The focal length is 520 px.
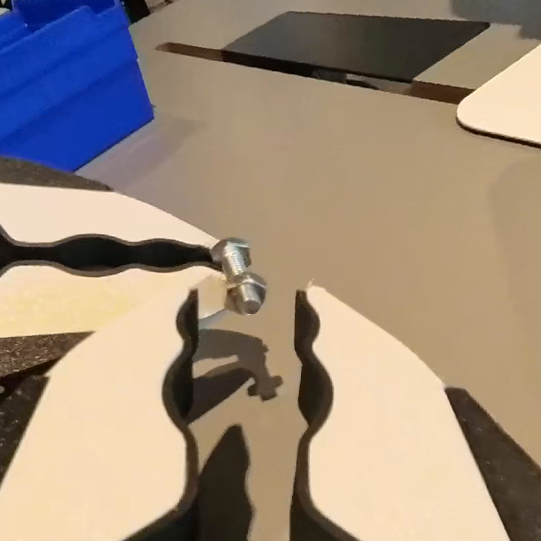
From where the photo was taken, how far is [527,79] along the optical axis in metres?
0.347

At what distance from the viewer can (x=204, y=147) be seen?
40.8cm

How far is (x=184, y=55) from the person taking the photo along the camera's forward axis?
1.997ft

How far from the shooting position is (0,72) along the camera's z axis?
1.211 feet

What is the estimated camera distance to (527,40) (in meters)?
0.396

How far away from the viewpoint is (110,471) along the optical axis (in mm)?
70

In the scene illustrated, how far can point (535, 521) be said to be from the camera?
0.067 metres

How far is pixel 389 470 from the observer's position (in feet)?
0.240
